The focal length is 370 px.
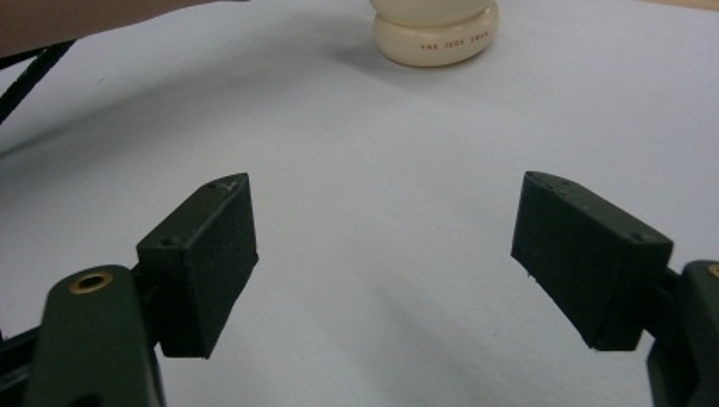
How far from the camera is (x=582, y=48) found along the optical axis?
0.934ft

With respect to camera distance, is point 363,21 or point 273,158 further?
point 363,21

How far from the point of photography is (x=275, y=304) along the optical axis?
0.570 ft

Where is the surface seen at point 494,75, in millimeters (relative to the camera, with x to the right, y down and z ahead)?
(102, -96, 277)

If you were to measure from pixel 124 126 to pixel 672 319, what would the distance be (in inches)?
14.08

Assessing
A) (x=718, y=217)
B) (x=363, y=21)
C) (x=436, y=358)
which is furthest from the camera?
(x=363, y=21)

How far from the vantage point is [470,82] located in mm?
274

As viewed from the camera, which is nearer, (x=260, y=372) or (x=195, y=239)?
(x=195, y=239)

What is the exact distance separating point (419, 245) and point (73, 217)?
0.223 metres

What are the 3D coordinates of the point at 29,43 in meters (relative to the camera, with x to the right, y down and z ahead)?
(-0.223, -0.108, 0.249)

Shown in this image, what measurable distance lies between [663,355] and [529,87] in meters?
0.232

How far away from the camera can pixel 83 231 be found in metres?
0.228

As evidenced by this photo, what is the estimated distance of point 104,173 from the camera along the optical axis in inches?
10.44

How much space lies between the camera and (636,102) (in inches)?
9.11

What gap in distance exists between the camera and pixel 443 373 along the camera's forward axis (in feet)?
0.465

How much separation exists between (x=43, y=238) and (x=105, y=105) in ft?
0.511

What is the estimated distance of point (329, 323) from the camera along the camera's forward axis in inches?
6.42
